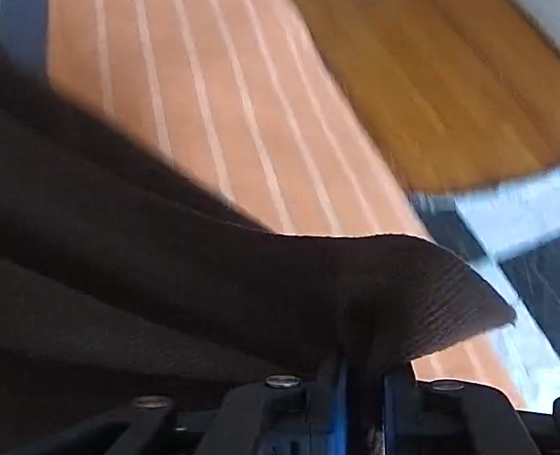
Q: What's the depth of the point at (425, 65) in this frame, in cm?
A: Roughly 114.8 centimeters.
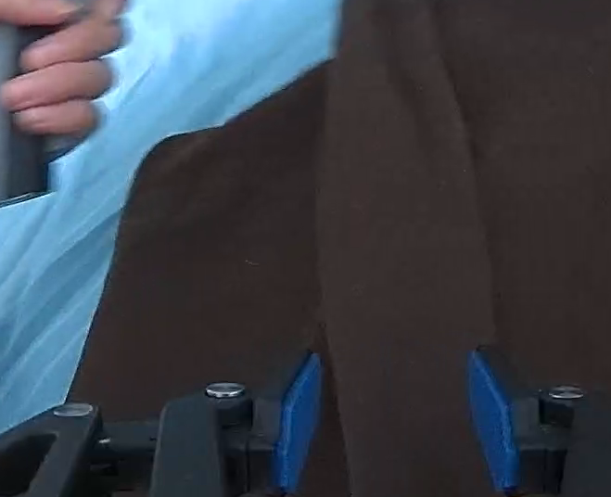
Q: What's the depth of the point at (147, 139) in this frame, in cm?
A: Roughly 36.5 centimeters.
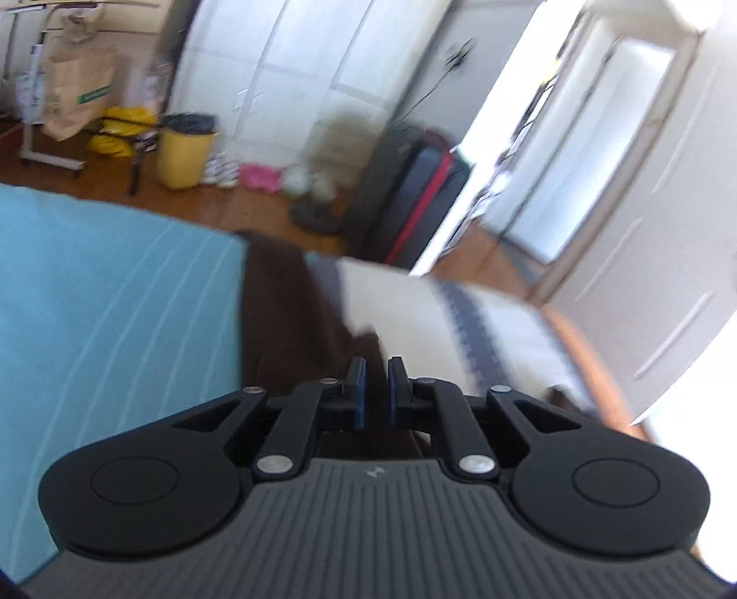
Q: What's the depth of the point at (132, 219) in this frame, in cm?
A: Roughly 29.4 centimeters.
